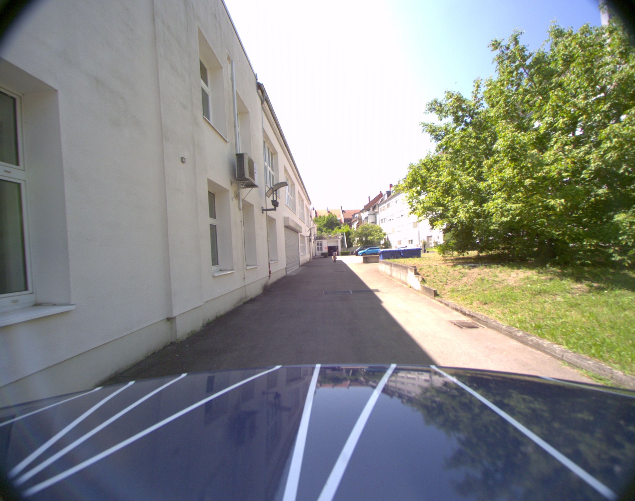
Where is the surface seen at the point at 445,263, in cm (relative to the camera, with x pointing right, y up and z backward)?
(713, -56, -1249)

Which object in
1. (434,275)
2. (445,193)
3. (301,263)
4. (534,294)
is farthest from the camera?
(301,263)

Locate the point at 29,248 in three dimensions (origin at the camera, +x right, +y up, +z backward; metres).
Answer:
(-2.97, 0.04, -2.30)

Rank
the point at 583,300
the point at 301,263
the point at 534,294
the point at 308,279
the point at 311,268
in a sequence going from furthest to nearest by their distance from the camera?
the point at 301,263
the point at 311,268
the point at 308,279
the point at 534,294
the point at 583,300

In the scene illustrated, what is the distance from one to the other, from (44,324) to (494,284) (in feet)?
29.7

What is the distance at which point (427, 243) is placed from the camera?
1478 inches

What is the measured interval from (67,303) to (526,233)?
9131 mm

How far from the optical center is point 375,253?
4079 cm

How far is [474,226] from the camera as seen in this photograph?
27.3ft

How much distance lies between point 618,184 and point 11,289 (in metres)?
12.2

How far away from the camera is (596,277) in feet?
20.1

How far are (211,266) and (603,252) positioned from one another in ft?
33.9

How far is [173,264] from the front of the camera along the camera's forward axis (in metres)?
3.84

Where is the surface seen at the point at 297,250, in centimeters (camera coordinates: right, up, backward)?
(-185, 21, -1968)

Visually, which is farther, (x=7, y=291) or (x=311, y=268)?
(x=311, y=268)

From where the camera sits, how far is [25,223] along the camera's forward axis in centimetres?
230

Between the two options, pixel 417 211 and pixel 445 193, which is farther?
pixel 445 193

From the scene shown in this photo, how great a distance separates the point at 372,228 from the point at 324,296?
162ft

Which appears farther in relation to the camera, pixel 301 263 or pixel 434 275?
pixel 301 263

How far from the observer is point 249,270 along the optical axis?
27.1 feet

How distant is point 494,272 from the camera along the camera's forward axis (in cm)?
797

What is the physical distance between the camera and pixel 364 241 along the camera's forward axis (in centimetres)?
5851

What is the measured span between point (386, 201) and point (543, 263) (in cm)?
4952
